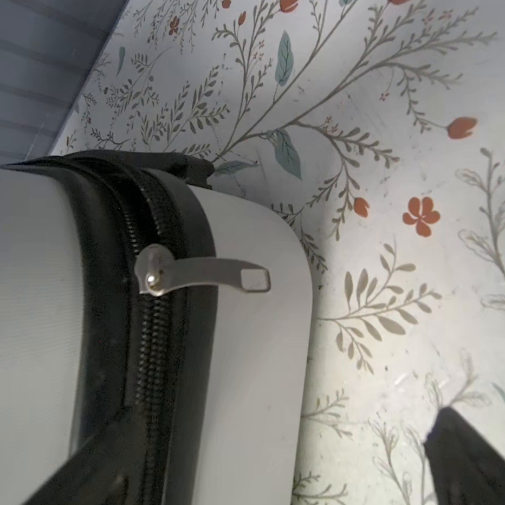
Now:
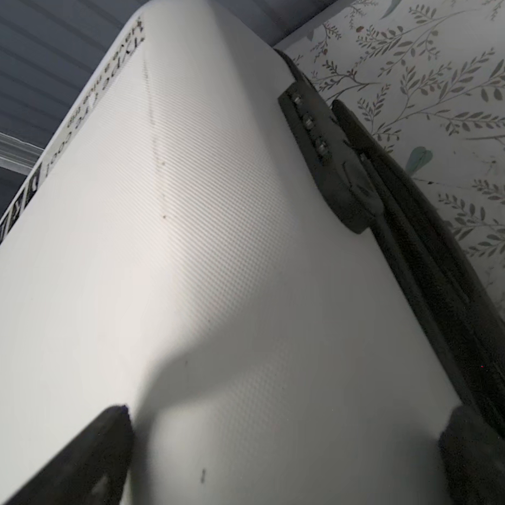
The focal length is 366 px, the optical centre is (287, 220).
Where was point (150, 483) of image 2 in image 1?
moved
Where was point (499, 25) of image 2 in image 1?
[186, 57]
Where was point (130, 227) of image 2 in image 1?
out of view
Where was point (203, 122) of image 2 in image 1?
out of view
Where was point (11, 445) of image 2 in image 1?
out of view
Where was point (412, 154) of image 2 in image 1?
hidden
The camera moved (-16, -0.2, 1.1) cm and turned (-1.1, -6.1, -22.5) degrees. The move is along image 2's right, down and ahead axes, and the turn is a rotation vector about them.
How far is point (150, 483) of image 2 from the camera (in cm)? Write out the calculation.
Match in image 1: it moved, so can't triangulate
Depth by eye ≈ 8.6 cm
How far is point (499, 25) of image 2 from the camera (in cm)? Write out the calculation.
Match in image 1: (186, 57)
Lens distortion: small, but non-square pixels can throw off triangulation
Depth by eye ≈ 28.2 cm
